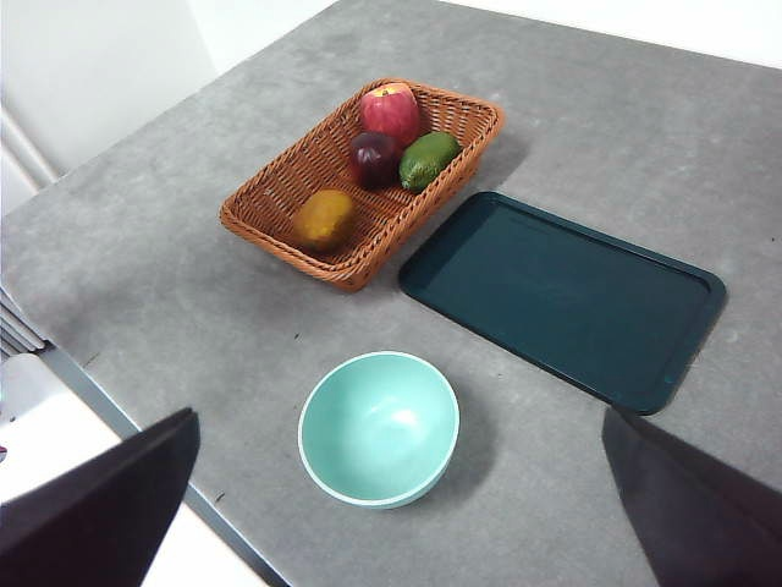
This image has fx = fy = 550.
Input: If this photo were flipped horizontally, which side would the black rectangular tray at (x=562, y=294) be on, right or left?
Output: left
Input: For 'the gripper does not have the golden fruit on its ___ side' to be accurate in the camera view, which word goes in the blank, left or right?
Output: right
